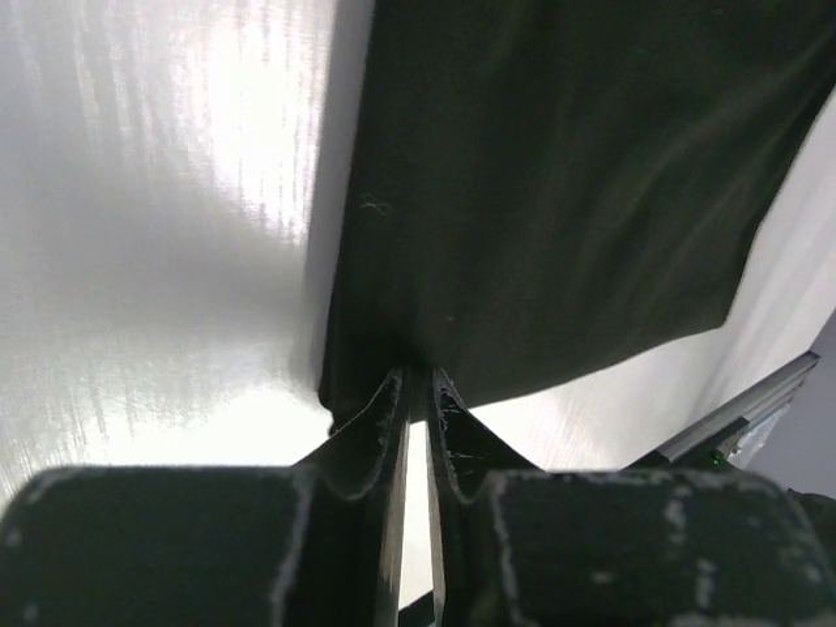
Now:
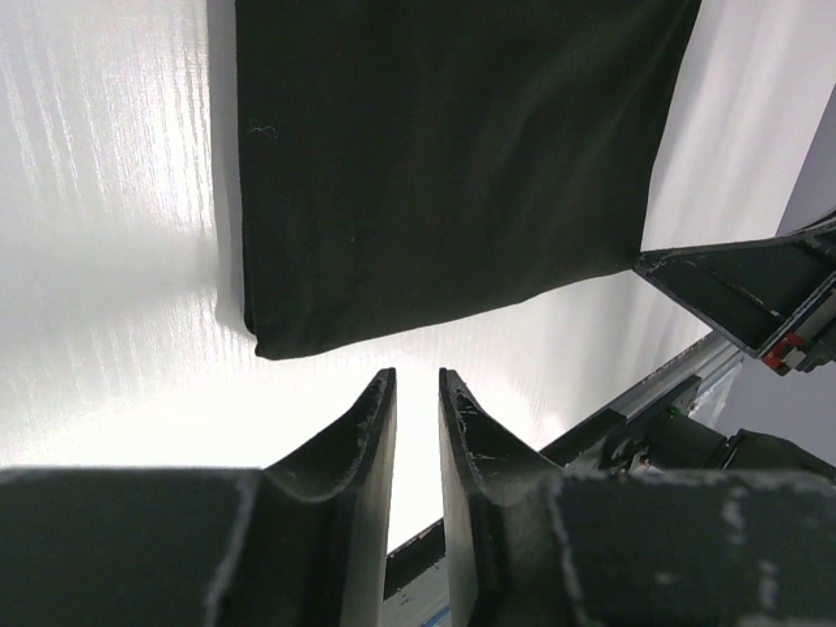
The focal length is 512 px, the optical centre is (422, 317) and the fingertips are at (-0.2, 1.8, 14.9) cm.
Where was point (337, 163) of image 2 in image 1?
[448, 237]
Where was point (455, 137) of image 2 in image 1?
[576, 203]
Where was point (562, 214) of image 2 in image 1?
[663, 279]
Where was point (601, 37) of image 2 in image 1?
[749, 93]
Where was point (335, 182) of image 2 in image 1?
[441, 256]
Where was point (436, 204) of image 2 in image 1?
[543, 275]
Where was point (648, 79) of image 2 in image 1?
[782, 136]
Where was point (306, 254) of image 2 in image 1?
[398, 333]
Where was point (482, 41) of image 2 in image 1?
[627, 98]
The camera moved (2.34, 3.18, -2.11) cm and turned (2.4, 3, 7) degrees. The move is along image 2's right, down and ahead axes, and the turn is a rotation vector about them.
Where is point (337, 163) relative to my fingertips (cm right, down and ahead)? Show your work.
Match in image 1: (448, 237)
Lens distortion: small
Corrected for the turn = (448, 237) rotated by (-2.4, -3, -7) degrees = (413, 258)
Parallax in y = 258 − 163 = 95 px
Pixels from centre = 258 − 317 = -59 px
Depth = (focal length × move down − pixels from centre × move ahead) ÷ parallax = (512 × 3.18 − (-59) × (-2.11)) ÷ 95 = (1628.16 − 124.49) ÷ 95 = 1503.67 ÷ 95 = 15.8 cm
Right of the camera = (x − centre x) × depth ÷ focal length = (337 − 422) × 15.8 ÷ 512 = -2.6 cm
Down from the camera = (y − centre y) × depth ÷ focal length = (163 − 317) × 15.8 ÷ 512 = -4.8 cm
From the fingertips = (right, down, depth) − fingertips = (-2.6, -4.8, 15.8) − (-0.2, 1.8, 14.9) = (-2.4, -6.6, 0.9) cm
If I closed now, would that point be between the fingertips? no
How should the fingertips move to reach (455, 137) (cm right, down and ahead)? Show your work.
Match in image 1: (576, 203)
Lens distortion: small
Corrected for the turn = (576, 203) rotated by (-2.4, -3, -7) degrees = (533, 211)
Parallax in x = 533 − 455 = 78 px
Pixels from centre = 533 − 422 = 111 px
Depth = (focal length × move right − pixels from centre × move ahead) ÷ parallax = (512 × 2.34 − 111 × (-2.11)) ÷ 78 = (1198.08 − (-234.21)) ÷ 78 = 1432.29 ÷ 78 = 18.4 cm
Right of the camera = (x − centre x) × depth ÷ focal length = (455 − 422) × 18.4 ÷ 512 = 1.2 cm
Down from the camera = (y − centre y) × depth ÷ focal length = (137 − 317) × 18.4 ÷ 512 = -6.5 cm
From the fingertips = (right, down, depth) − fingertips = (1.2, -6.5, 18.4) − (-0.2, 1.8, 14.9) = (1.4, -8.3, 3.5) cm
If I closed now, would that point be between the fingertips? no
